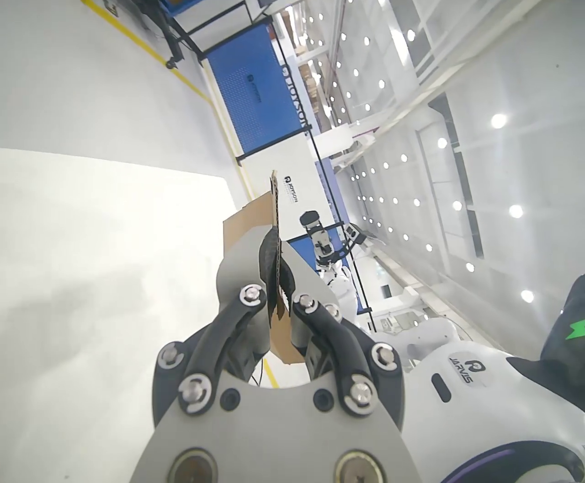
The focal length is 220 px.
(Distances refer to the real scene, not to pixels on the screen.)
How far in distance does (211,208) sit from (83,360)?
1.685ft

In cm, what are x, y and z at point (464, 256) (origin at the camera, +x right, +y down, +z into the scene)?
(435.4, 26.1, 497.4)

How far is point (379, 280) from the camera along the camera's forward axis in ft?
22.357

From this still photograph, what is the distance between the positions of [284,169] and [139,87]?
6.673 ft

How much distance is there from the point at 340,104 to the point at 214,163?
19.664ft

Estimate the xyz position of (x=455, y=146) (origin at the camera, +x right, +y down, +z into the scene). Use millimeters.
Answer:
(3556, -2003, 4219)

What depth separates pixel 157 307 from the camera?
0.370 metres

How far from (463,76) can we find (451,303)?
4.977 meters

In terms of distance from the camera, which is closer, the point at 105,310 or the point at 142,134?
the point at 105,310

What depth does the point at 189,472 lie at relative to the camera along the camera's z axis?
4.6 centimetres

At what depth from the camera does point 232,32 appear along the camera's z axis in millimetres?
2833

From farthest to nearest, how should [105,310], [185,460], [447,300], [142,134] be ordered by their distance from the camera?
[447,300], [142,134], [105,310], [185,460]

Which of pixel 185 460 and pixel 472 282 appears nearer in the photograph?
pixel 185 460

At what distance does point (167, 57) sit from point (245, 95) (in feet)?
3.904

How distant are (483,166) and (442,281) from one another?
3.248 metres

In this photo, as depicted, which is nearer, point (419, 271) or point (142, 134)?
point (142, 134)

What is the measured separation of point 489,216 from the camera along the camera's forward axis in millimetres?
4056

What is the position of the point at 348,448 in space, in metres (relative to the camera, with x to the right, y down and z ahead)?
(0.016, 0.047, 0.048)

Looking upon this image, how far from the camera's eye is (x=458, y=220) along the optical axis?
4.817 metres

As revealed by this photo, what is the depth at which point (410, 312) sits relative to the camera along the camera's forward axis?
5948mm

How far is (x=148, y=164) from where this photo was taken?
4.506ft

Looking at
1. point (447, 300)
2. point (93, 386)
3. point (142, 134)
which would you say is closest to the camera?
point (93, 386)

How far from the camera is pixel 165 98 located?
5.987 ft
